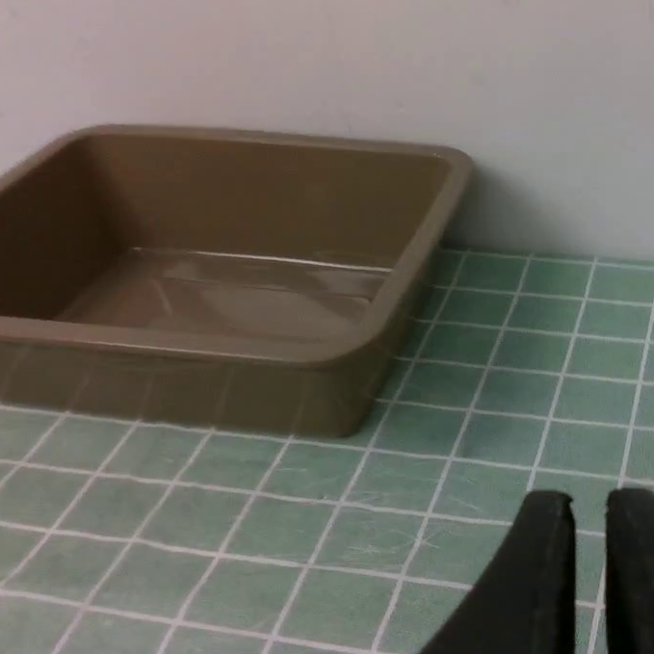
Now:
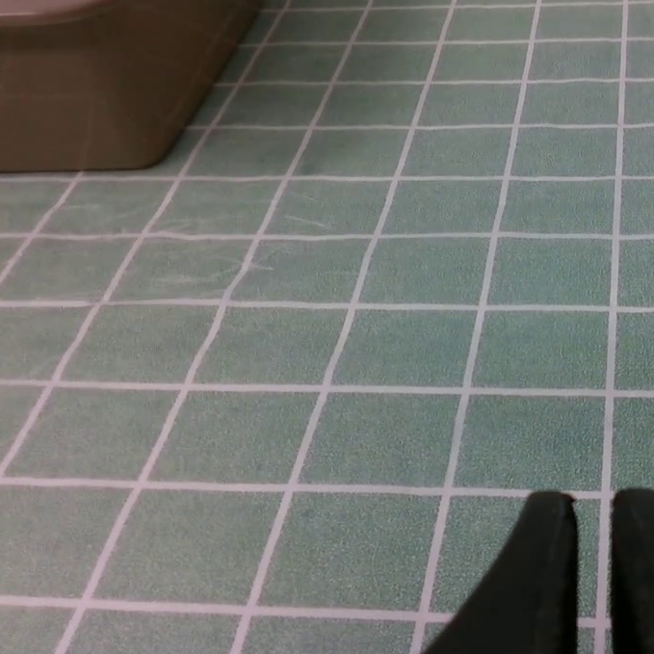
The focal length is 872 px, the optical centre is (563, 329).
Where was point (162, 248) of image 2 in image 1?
[355, 517]
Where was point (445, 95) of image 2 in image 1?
[576, 390]
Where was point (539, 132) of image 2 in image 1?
[649, 434]
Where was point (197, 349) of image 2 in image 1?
[381, 619]
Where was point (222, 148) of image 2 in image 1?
[402, 423]
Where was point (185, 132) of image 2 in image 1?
[374, 403]
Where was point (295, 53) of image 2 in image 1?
[458, 333]
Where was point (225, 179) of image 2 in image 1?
[403, 455]
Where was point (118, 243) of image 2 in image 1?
[322, 508]
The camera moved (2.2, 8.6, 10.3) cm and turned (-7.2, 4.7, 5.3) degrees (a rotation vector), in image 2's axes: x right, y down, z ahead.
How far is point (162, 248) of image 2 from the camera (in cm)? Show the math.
In image 1: (355, 517)
Lens distortion: small
Corrected for the turn = (355, 517) rotated by (7.2, -4.7, -5.3) degrees = (296, 429)
Disparity in y = 429 - 248 = 181 px
Pixels from centre = 429 - 329 = 100 px
Depth = (focal length * move down - pixels from centre * move ahead) / disparity = (872 * 8.6 - 100 * 10.3) / 181 = (7499.2 - 1030) / 181 = 6469.2 / 181 = 35.7 cm
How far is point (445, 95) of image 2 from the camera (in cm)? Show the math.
In image 1: (576, 390)
Lens distortion: small
Corrected for the turn = (576, 390) rotated by (7.2, -4.7, -5.3) degrees = (505, 282)
Disparity in y = 282 - 95 = 187 px
Pixels from centre = 282 - 329 = -47 px
Depth = (focal length * move down - pixels from centre * move ahead) / disparity = (872 * 8.6 - (-47) * 10.3) / 187 = (7499.2 - (-484.1)) / 187 = 7983.3 / 187 = 42.7 cm
